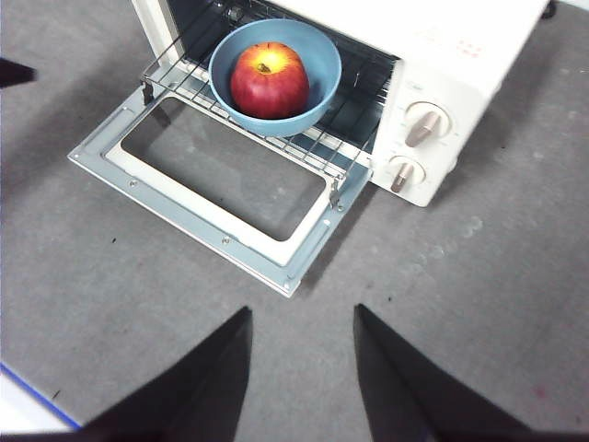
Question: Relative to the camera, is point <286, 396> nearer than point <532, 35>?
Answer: Yes

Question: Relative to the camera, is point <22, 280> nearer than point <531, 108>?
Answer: Yes

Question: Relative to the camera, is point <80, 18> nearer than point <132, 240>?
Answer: No

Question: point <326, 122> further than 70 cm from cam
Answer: No

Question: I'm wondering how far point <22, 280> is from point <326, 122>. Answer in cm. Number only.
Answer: 36.2

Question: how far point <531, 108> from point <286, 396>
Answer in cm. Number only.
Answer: 45.1

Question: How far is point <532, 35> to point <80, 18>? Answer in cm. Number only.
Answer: 63.7

